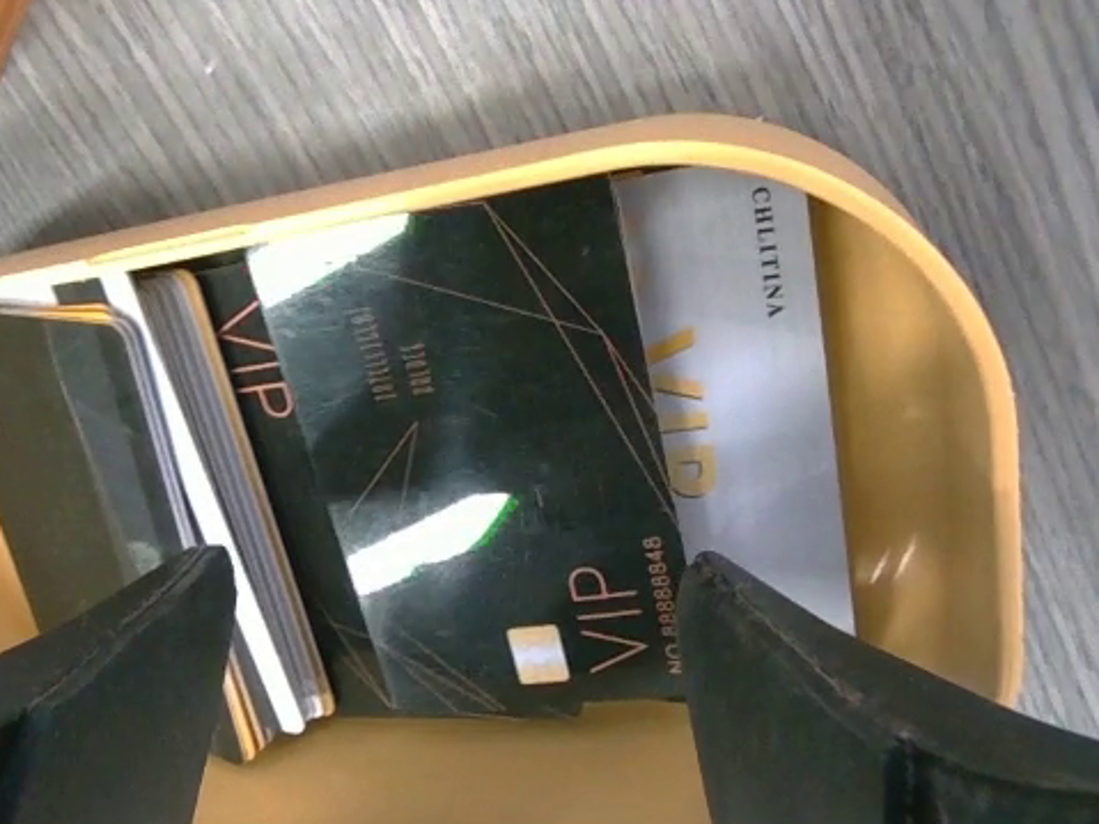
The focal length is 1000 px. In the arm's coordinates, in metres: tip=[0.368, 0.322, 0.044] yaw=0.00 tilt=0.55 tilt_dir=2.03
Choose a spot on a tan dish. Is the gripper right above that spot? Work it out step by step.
Tan dish: at (538, 793)
Where the gripper would land: (462, 543)
Error right in the picture ~ 0.015 m
Error up in the picture ~ -0.038 m
Picture right, in the arm's axes = (cos(yaw), sin(yaw)) = (cos(0.00), sin(0.00)) = (1.000, 0.000)
Picture up, in the arm's axes = (-sin(yaw), cos(yaw)) = (0.000, 1.000)
Move = error right * picture right + error up * picture up = 0.015 * (1.000, 0.000) + (-0.038) * (0.000, 1.000) = (0.015, -0.038) m
New position = tip + move = (0.368, 0.322) + (0.015, -0.038) = (0.383, 0.284) m
Length of the move = sqrt(0.015**2 + (-0.038)**2) = 0.041 m
Lined up (within 0.02 m)? 0.041 >= 0.02, so no
